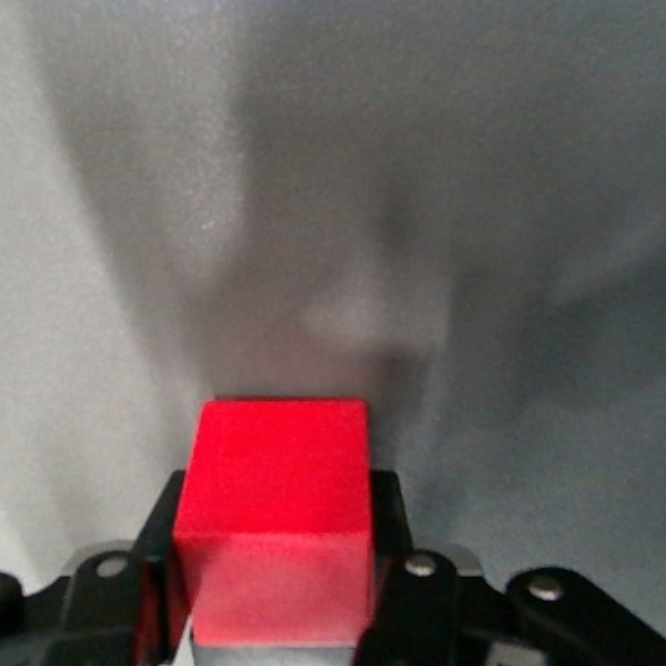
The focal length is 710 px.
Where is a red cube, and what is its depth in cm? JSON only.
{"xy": [274, 511], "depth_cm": 12.7}
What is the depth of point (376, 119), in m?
0.118
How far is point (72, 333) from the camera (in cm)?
14.9
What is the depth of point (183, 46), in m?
0.114
